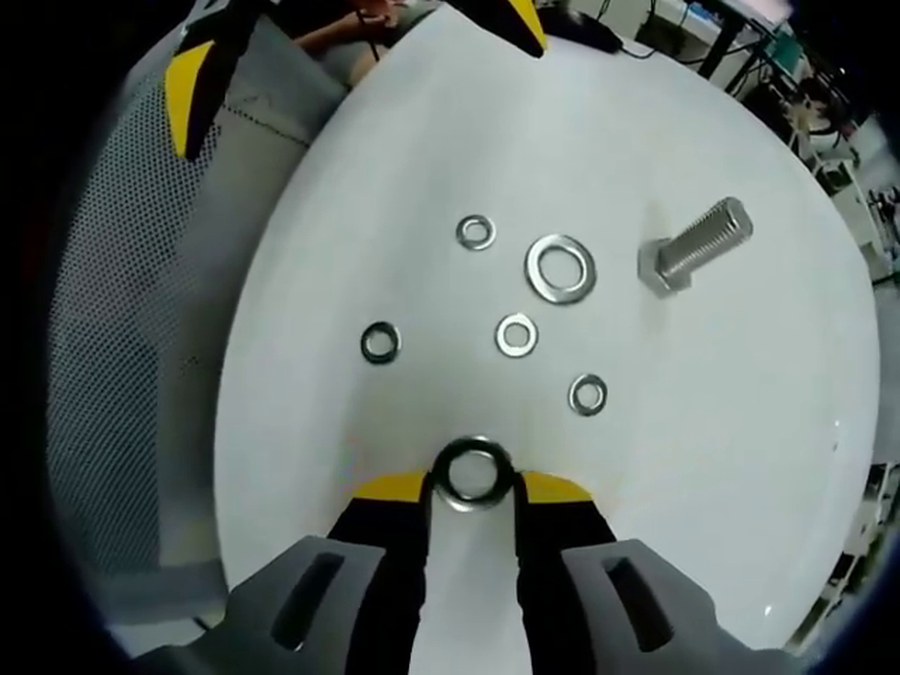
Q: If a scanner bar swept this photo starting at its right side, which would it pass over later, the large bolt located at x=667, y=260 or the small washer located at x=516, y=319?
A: The small washer.
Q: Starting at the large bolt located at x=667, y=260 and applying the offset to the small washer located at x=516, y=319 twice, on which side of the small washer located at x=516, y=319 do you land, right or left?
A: Left.
